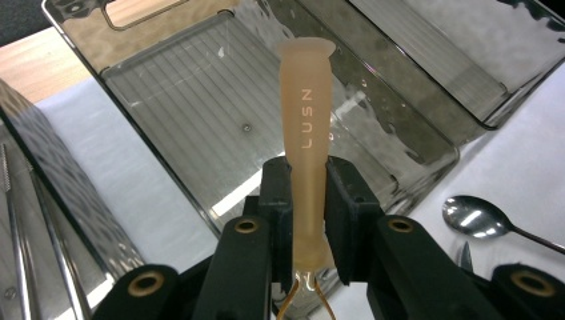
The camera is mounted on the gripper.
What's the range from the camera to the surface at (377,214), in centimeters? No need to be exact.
~7 centimeters
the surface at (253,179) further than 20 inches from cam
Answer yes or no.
no
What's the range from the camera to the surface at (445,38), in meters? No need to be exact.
~0.33 meters
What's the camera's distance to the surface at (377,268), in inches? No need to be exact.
~3 inches
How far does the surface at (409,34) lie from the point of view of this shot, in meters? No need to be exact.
~0.33 meters
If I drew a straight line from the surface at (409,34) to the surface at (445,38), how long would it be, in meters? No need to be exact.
~0.04 meters
